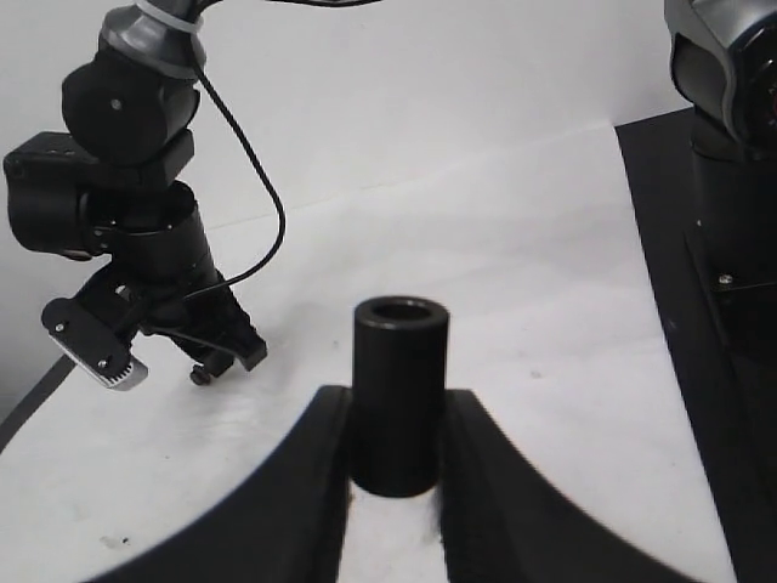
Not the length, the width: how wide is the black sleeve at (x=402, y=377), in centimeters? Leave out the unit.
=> 1.8
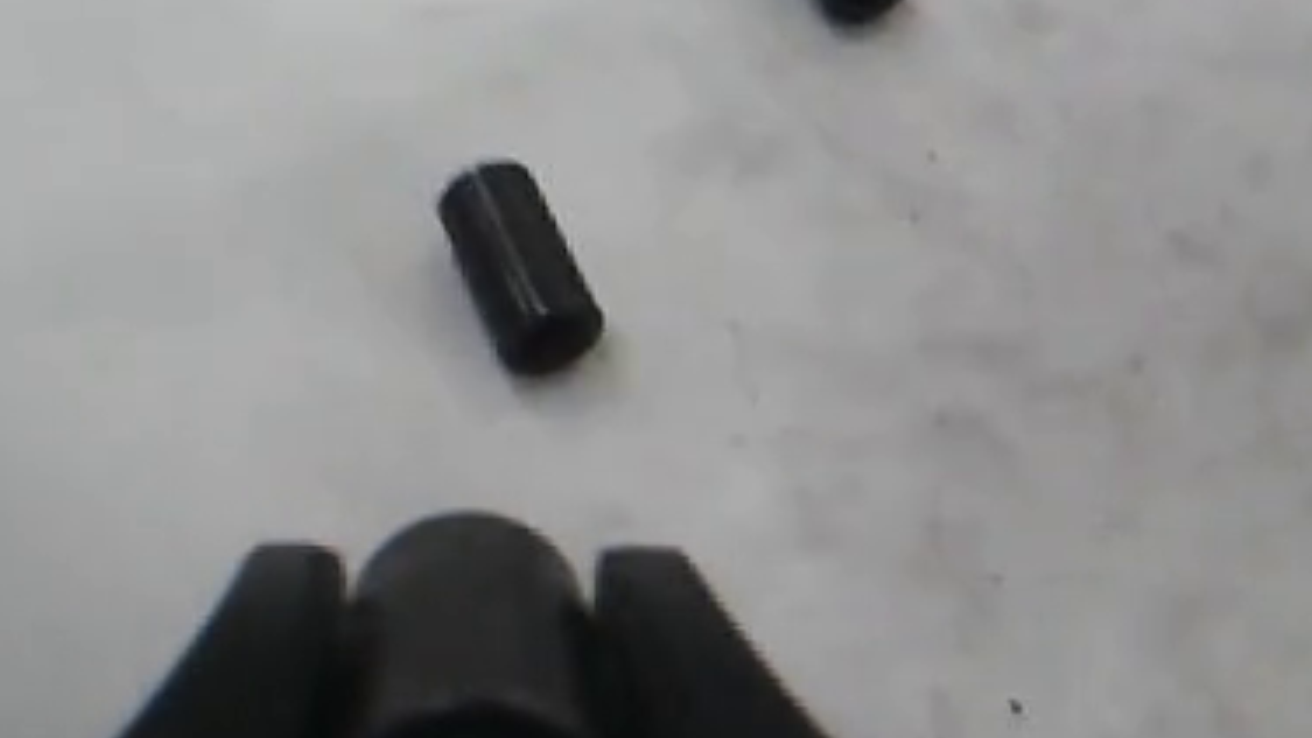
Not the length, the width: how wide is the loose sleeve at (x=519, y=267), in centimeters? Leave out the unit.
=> 1.8
